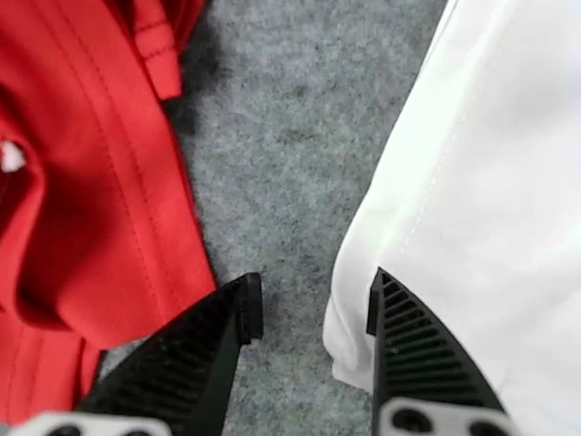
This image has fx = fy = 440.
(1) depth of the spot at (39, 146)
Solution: Roughly 11.7cm.
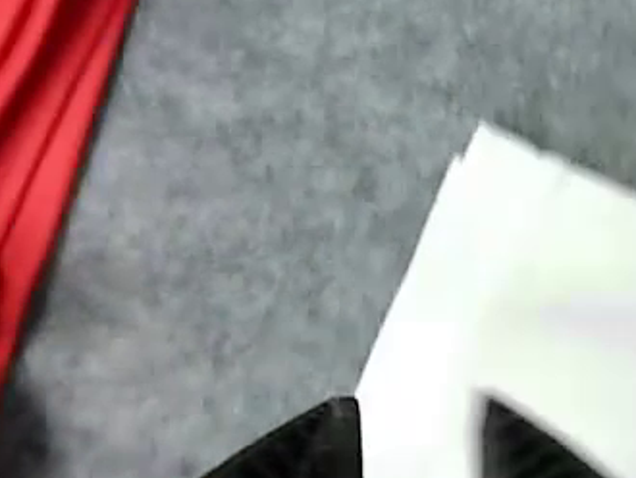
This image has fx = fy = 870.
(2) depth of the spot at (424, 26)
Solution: Roughly 15.2cm.
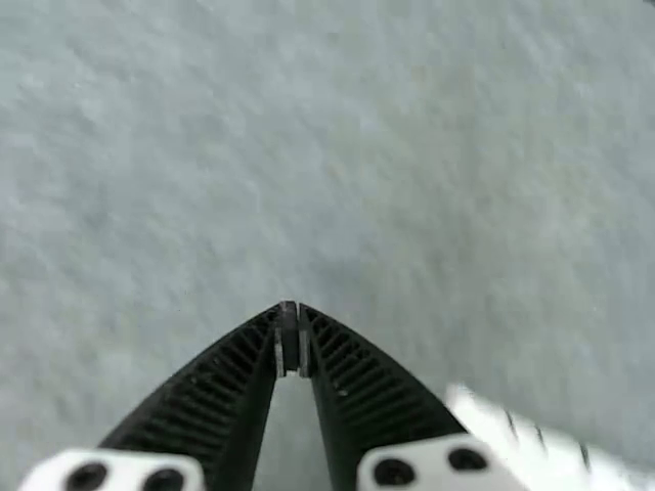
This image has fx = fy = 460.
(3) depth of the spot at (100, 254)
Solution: Roughly 15.9cm.
